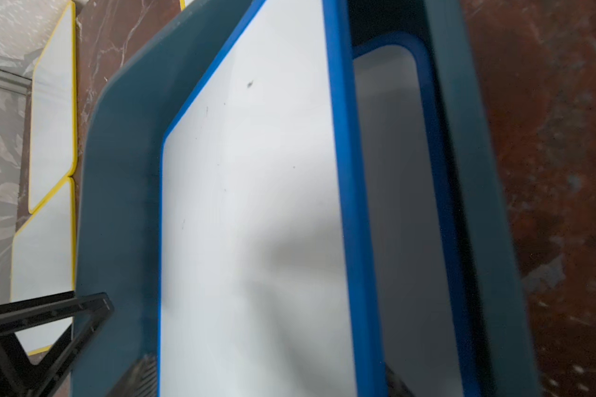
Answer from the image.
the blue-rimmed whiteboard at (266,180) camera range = 4.8 inches.
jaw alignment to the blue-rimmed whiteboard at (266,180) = Right 0.1 inches, up 1.5 inches.
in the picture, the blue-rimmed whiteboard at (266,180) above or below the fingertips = Above.
